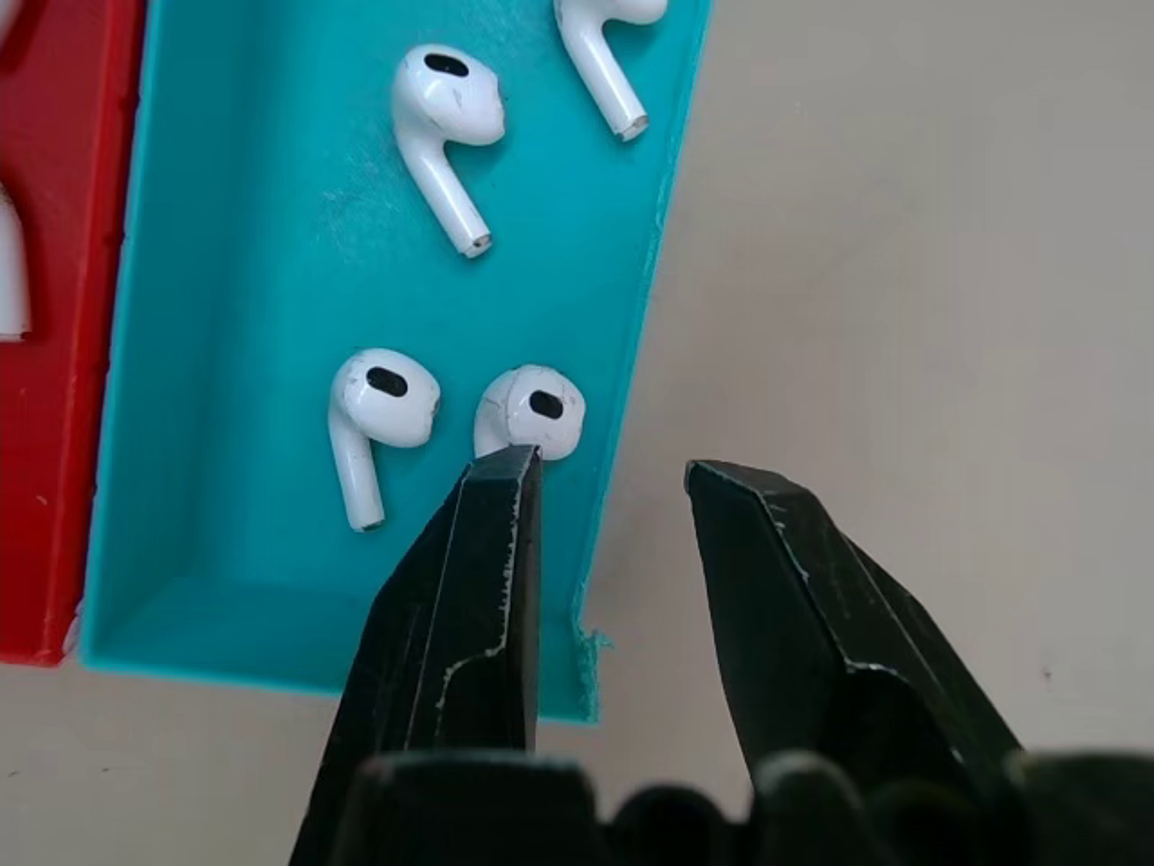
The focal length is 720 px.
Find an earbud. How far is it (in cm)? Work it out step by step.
Location: (386, 397)
Edge pixels: (340, 482), (409, 358)
Apparent size = sqrt((409 - 340)**2 + (482 - 358)**2) = 142 px
True size ~ 2.9 cm
Depth = focal length * true size / apparent size = 720 * 2.9 / 142 = 14.7 cm
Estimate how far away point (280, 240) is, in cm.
13.8
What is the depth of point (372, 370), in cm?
13.6
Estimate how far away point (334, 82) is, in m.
0.14
